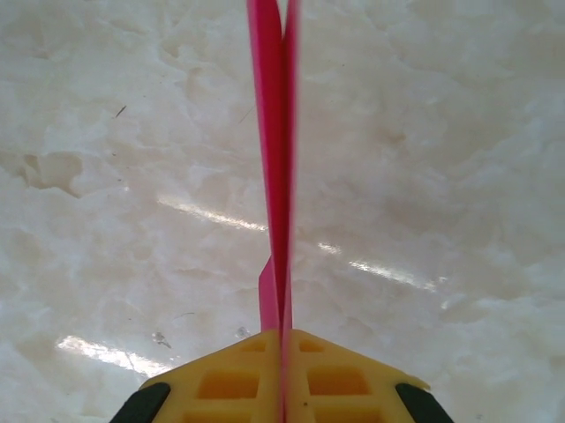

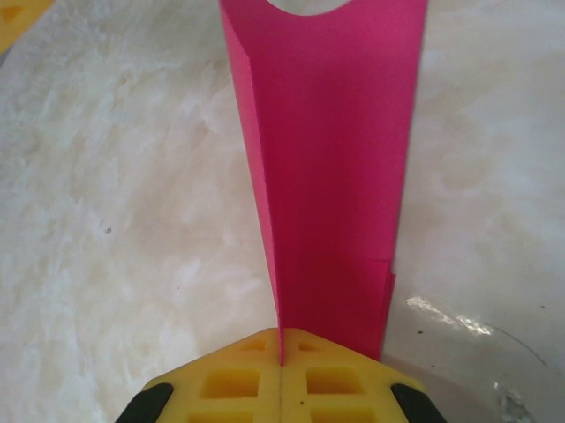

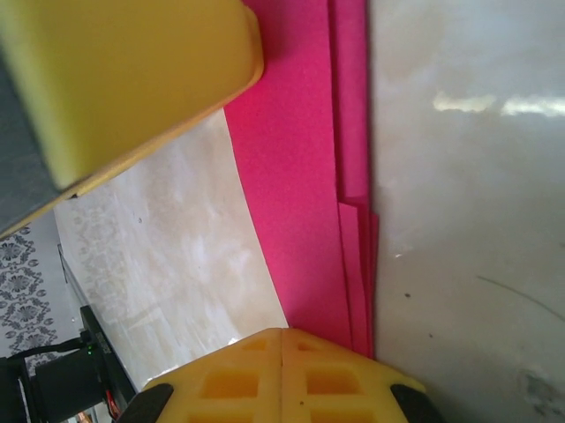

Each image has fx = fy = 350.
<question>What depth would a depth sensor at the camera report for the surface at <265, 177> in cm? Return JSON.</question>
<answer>{"result_cm": 8.2}</answer>
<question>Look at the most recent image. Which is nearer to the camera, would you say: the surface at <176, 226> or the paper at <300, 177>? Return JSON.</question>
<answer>{"result": "paper at <300, 177>"}</answer>
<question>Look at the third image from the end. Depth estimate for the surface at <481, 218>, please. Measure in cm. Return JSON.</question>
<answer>{"result_cm": 21.5}</answer>
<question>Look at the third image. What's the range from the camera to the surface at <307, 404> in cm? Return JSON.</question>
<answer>{"result_cm": 5.7}</answer>
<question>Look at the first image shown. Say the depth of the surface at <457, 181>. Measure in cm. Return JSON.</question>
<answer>{"result_cm": 21.6}</answer>
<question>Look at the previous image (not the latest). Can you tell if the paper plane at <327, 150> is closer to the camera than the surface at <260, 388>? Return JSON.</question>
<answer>{"result": false}</answer>
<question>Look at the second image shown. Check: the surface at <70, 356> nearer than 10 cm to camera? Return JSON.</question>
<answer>{"result": false}</answer>
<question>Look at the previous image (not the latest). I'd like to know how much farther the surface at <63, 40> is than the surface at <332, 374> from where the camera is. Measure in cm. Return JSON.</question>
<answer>{"result_cm": 25.6}</answer>
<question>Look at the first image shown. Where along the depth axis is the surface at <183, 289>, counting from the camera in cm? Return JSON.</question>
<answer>{"result_cm": 21.8}</answer>
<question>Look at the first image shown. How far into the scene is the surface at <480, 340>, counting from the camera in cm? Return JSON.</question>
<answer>{"result_cm": 21.4}</answer>
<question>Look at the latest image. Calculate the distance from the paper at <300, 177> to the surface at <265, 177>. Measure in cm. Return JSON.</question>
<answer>{"result_cm": 1.2}</answer>
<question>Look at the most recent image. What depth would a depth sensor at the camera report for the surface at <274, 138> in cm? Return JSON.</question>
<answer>{"result_cm": 7.6}</answer>
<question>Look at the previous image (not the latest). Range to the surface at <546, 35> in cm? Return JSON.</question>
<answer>{"result_cm": 9.0}</answer>
